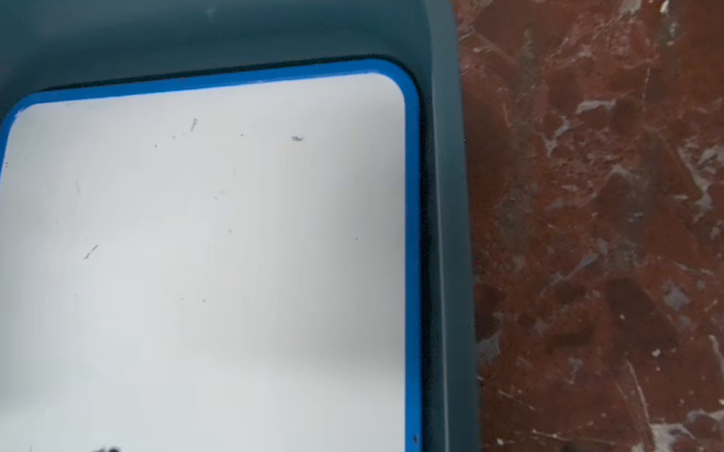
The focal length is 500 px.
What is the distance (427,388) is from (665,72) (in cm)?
15.1

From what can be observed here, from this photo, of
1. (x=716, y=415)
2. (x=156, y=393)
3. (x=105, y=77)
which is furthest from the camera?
(x=105, y=77)

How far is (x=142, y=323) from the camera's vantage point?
209 millimetres

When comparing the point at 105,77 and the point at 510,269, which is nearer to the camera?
the point at 510,269

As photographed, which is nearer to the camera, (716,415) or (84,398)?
(716,415)

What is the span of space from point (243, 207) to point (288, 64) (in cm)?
6.3

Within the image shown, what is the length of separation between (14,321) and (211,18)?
15.5cm

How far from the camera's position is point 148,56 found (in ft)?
0.741

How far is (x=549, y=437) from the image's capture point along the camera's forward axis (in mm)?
190

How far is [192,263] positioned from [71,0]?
0.116 metres

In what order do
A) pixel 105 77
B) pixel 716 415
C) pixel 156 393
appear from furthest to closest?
pixel 105 77 → pixel 156 393 → pixel 716 415

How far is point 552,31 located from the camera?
0.713 feet

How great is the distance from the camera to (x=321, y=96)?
0.695 ft

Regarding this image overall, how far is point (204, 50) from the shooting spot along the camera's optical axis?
0.221 meters

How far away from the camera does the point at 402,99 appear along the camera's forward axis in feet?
0.672

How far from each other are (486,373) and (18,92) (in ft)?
0.829

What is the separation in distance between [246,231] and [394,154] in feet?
0.222

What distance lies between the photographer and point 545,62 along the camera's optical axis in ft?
0.707

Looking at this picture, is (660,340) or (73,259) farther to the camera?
(73,259)

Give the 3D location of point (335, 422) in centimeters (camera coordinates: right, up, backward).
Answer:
(-1.0, -6.6, -18.7)

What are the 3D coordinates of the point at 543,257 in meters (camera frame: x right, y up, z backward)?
(0.071, -0.011, -0.202)

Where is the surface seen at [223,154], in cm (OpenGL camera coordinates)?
(-6.2, 3.0, -21.6)

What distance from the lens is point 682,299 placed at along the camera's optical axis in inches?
7.47
